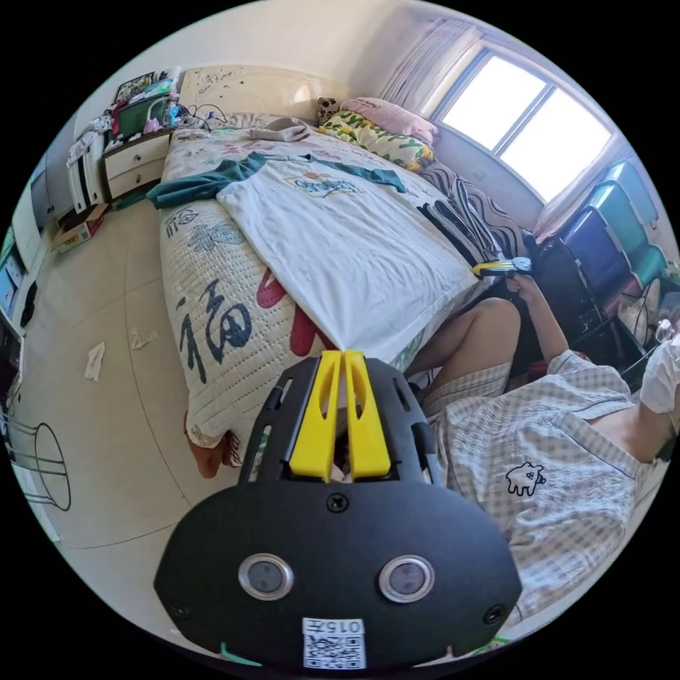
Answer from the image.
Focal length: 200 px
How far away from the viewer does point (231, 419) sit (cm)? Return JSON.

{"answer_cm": 19.1}

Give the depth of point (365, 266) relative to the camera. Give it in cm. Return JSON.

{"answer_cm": 30.5}

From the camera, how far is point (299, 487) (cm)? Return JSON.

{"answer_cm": 4.9}

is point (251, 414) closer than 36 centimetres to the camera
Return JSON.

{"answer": true}

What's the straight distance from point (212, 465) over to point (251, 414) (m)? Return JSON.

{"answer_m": 0.233}

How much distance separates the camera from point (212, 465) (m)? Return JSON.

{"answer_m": 0.283}

